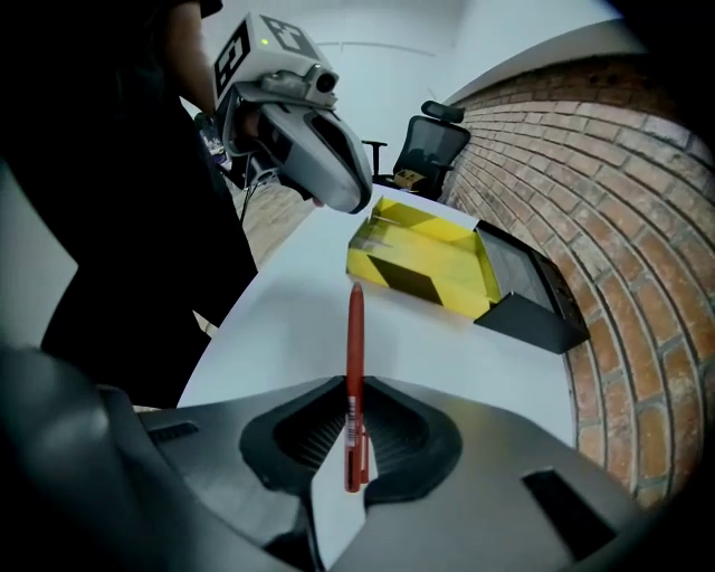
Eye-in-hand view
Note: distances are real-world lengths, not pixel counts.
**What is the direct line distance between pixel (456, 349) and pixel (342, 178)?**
about 23.0cm

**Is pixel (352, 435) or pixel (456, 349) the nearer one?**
pixel (352, 435)

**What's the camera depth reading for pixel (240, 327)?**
about 18.0cm

